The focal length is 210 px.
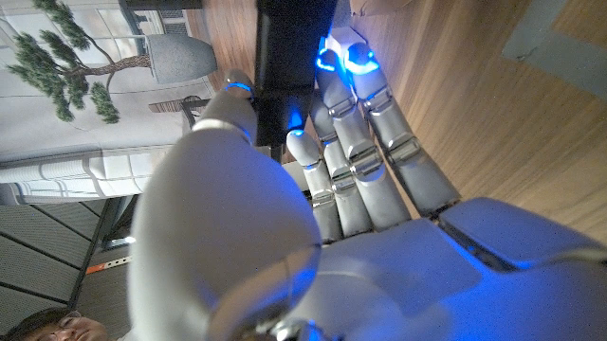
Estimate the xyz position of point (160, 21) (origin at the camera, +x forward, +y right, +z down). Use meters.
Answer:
(0.339, -0.232, -0.237)

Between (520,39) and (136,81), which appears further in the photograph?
(136,81)

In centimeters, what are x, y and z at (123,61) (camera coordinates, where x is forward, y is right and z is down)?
(36.3, -31.2, -19.0)

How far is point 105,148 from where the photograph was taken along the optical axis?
18.51 inches

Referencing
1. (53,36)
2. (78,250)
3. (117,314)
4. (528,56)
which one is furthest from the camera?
(78,250)

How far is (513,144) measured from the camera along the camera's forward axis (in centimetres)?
16.3

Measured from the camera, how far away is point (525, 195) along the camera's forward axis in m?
0.162

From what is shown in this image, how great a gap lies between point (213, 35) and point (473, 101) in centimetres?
38.8

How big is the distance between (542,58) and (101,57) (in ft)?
1.828

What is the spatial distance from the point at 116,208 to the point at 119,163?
1720 mm

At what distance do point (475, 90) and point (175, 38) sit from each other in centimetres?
42.8

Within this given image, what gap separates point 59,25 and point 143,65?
106 mm

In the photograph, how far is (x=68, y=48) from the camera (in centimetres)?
34.2

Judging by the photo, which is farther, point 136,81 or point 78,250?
point 78,250

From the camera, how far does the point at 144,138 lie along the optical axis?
0.472 meters

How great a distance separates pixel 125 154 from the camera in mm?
483

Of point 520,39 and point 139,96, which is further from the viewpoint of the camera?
point 139,96

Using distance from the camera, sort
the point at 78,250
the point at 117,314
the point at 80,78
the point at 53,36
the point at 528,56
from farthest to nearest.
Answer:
the point at 78,250 → the point at 117,314 → the point at 80,78 → the point at 53,36 → the point at 528,56

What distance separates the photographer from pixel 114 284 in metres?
1.350

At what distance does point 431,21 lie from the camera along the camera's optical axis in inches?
8.26

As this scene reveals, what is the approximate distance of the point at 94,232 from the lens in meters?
1.617

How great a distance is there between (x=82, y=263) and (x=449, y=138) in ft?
7.112

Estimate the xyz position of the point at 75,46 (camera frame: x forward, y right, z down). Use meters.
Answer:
(0.342, -0.373, -0.201)
